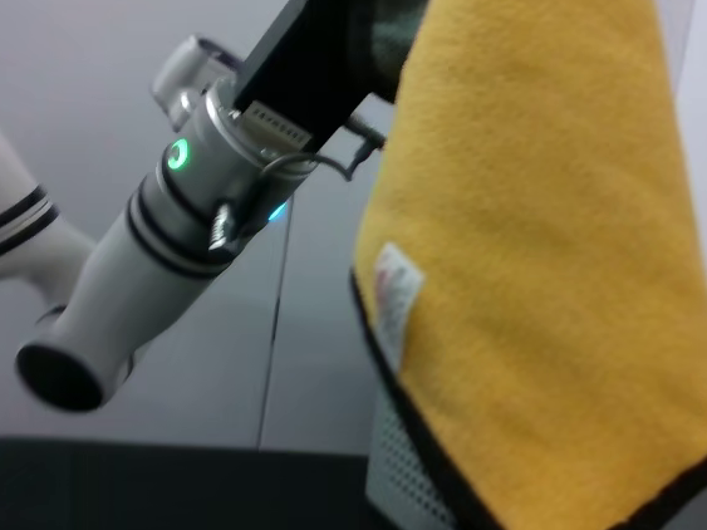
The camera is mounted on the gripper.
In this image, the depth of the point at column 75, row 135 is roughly 67.6 centimeters.
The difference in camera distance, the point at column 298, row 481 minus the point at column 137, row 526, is 12.3 centimeters.
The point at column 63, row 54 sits 66.8 centimeters from the camera.
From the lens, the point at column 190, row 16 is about 69.1 centimeters away.
